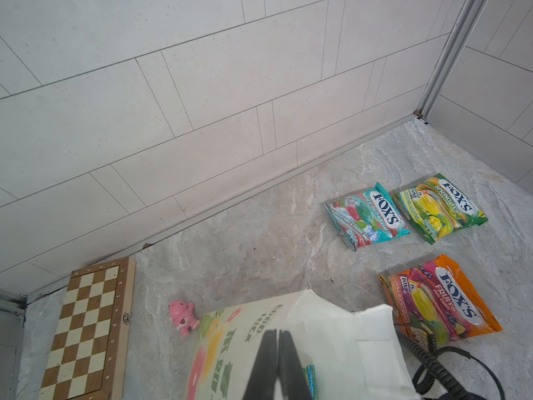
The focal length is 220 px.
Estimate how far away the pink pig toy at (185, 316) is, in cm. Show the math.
True size: about 6.1 cm
Edges: (175, 300), (193, 329)
Apparent size = sqrt((193 - 175)^2 + (329 - 300)^2) = 34 px
Depth = focal length * true size / apparent size = 220 * 6.1 / 34 = 39.5 cm
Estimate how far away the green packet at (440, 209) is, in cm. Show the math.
True size: about 12.4 cm
Edges: (426, 179), (451, 232)
Apparent size = sqrt((451 - 426)^2 + (232 - 179)^2) = 59 px
Depth = focal length * true size / apparent size = 220 * 12.4 / 59 = 46.2 cm
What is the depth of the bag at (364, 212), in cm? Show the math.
True size: about 11.9 cm
Edges: (356, 192), (376, 242)
Apparent size = sqrt((376 - 356)^2 + (242 - 192)^2) = 54 px
Depth = focal length * true size / apparent size = 220 * 11.9 / 54 = 48.5 cm
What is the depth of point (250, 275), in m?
0.472
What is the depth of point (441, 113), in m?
0.695
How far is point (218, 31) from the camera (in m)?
0.351
